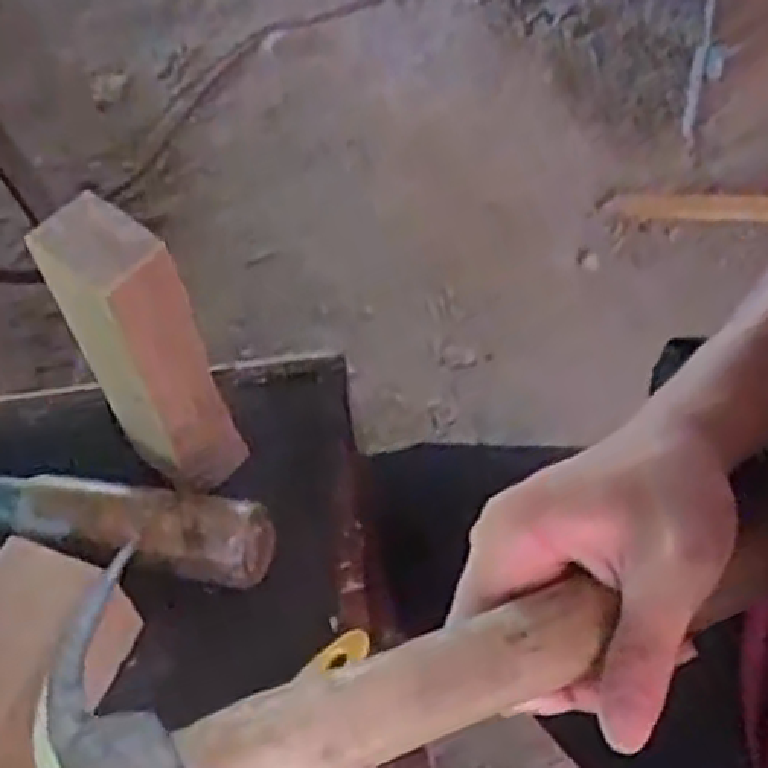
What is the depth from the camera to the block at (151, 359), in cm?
40.8
